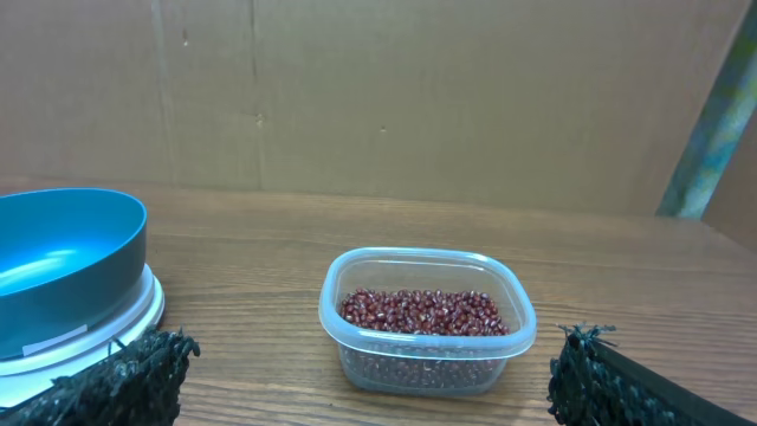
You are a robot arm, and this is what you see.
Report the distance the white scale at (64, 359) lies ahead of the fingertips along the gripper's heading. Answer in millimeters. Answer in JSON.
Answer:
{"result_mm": 124}
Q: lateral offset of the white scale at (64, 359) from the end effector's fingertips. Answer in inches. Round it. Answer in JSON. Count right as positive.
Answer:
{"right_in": -9}
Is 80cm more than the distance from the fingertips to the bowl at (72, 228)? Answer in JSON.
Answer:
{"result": true}
